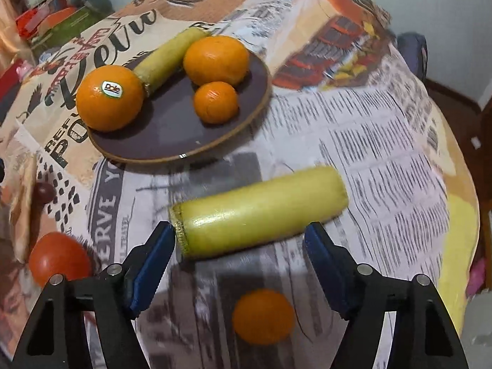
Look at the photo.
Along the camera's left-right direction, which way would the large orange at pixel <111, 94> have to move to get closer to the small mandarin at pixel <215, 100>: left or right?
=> Right.
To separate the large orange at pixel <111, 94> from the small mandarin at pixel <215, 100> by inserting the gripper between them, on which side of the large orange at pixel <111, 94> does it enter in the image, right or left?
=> Right.
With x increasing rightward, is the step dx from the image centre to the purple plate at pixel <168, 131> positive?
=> No.
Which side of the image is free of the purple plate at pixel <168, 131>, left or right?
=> Right.
